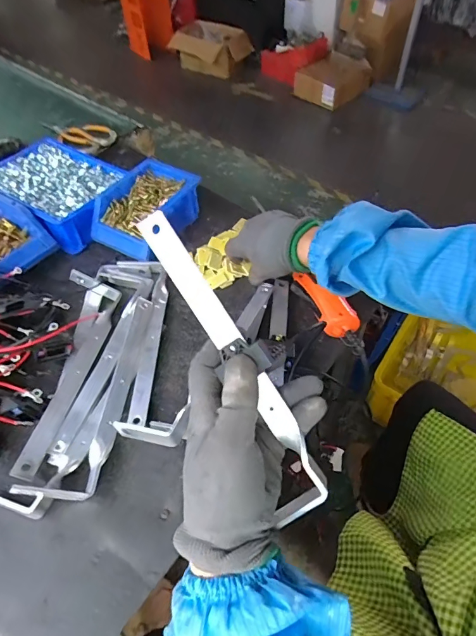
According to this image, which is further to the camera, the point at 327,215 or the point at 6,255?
the point at 327,215

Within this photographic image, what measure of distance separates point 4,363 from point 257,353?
0.33 meters

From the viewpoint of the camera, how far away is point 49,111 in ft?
2.88

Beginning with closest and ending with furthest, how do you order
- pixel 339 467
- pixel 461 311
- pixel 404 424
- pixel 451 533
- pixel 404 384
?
pixel 461 311 → pixel 451 533 → pixel 339 467 → pixel 404 424 → pixel 404 384

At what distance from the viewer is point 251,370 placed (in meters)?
0.28

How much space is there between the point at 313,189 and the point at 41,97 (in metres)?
1.37

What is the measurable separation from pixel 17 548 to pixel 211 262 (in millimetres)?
395

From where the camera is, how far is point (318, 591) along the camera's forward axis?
24.3 cm

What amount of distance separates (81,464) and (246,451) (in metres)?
0.24

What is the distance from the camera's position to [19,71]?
1.01 meters

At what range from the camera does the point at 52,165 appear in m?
0.68

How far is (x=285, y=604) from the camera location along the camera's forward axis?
0.23 meters

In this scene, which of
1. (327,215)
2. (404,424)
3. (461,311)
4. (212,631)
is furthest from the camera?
(327,215)

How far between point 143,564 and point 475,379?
1.21m

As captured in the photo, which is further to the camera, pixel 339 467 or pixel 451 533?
pixel 339 467

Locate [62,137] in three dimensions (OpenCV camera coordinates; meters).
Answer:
(-0.337, -0.354, 0.819)

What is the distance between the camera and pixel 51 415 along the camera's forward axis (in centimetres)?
44.9

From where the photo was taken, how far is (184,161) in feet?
6.95

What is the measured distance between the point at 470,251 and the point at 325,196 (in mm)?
1737

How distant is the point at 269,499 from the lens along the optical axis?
275 millimetres

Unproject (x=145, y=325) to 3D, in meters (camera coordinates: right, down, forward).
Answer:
(-0.114, 0.009, 0.523)

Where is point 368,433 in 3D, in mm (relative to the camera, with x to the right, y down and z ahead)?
(406, 356, 1189)

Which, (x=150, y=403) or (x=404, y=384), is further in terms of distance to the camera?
(x=404, y=384)
